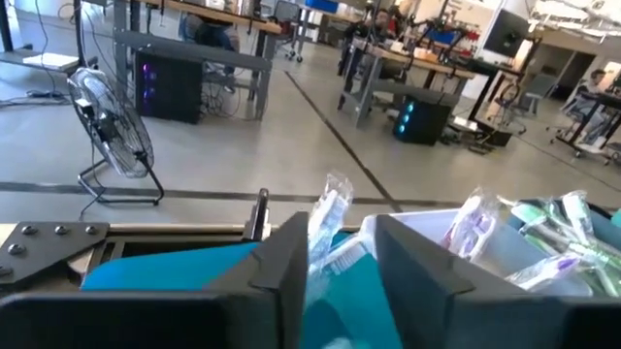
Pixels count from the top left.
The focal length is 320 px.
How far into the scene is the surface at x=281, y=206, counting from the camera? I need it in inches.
The surface at x=281, y=206 appears at a camera distance of 74.5in.
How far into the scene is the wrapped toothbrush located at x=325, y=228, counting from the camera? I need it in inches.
The wrapped toothbrush located at x=325, y=228 appears at a camera distance of 8.6in.
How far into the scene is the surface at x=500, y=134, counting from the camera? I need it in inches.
The surface at x=500, y=134 appears at a camera distance of 165.1in.
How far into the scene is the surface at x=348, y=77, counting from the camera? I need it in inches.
The surface at x=348, y=77 appears at a camera distance of 154.4in.
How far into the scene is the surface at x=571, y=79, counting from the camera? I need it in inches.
The surface at x=571, y=79 appears at a camera distance of 196.5in.
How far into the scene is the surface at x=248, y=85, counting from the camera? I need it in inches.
The surface at x=248, y=85 appears at a camera distance of 120.6in.
